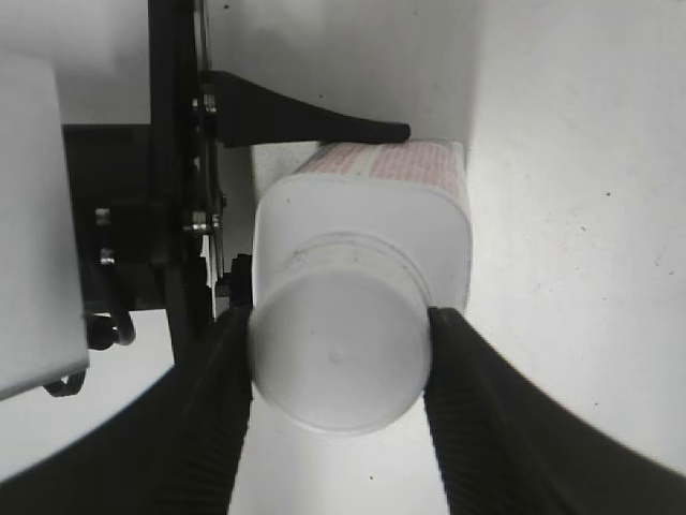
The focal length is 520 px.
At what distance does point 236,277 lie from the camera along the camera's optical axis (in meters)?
0.208

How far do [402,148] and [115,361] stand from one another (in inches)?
8.55

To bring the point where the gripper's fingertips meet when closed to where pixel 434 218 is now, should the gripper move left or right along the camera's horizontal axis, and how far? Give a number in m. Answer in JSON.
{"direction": "right", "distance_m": 0.022}

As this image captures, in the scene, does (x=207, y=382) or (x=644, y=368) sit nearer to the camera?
(x=207, y=382)

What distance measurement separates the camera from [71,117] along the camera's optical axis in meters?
0.244

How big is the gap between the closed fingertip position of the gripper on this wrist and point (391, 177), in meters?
0.044

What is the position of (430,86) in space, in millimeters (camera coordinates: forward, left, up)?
(208, -33, 60)

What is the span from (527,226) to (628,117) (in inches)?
2.17

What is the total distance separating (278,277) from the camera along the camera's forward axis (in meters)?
0.112

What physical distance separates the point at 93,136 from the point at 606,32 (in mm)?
179

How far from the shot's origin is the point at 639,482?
0.197 feet

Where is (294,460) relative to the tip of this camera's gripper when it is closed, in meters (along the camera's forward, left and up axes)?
(0.182, 0.028, -0.102)

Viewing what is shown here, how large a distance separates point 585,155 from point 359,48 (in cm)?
9.8

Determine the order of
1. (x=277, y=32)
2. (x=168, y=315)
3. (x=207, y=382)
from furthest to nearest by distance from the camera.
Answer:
1. (x=277, y=32)
2. (x=168, y=315)
3. (x=207, y=382)

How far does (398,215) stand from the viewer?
0.125 m

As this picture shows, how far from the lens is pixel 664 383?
23.8cm

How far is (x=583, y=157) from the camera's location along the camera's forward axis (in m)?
0.207

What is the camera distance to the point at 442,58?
203mm

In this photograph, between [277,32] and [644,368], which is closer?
[277,32]

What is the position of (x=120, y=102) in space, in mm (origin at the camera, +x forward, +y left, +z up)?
(237, 101, 60)

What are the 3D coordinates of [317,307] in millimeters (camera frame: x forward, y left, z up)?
(107, 6, -14)

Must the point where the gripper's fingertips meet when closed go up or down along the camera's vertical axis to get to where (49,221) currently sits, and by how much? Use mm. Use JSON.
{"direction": "up", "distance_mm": 29}

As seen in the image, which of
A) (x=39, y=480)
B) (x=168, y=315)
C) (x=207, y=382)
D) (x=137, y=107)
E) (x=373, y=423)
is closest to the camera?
(x=39, y=480)

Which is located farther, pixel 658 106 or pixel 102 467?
pixel 658 106

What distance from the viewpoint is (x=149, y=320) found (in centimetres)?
28.3

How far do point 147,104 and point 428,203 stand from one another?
16.1cm

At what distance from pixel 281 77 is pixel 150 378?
18.7 cm
